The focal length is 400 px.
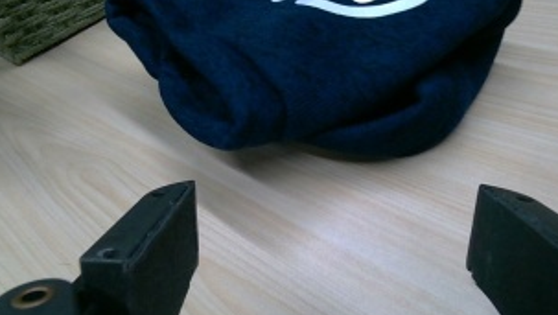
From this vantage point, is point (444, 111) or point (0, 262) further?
point (0, 262)

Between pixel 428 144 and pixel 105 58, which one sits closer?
pixel 428 144

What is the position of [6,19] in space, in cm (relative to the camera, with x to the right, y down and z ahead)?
(-22.9, -11.6, 35.0)

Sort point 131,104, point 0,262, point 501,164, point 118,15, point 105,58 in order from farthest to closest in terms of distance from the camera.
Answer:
1. point 105,58
2. point 131,104
3. point 118,15
4. point 0,262
5. point 501,164

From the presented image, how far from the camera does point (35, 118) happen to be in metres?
0.298

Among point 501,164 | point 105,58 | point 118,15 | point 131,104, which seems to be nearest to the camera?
point 501,164

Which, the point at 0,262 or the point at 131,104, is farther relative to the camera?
the point at 131,104

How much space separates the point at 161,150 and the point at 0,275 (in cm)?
10.0

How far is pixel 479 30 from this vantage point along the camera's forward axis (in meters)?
0.197

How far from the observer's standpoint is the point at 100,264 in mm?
63

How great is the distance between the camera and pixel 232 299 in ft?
0.526

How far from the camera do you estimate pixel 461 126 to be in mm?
200

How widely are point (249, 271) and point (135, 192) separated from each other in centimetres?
8.7

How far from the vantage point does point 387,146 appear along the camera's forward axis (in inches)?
7.19

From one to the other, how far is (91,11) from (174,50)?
230mm

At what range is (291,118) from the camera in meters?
0.177

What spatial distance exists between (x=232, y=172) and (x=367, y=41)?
9.5 centimetres

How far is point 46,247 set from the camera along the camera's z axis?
203 mm

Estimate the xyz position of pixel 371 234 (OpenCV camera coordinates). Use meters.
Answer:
(0.039, 0.033, 0.167)

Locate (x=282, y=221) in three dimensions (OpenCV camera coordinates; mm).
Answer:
(2, 30, 182)

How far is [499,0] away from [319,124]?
0.109m

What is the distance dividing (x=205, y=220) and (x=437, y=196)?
108 millimetres

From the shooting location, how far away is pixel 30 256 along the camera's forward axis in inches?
7.94
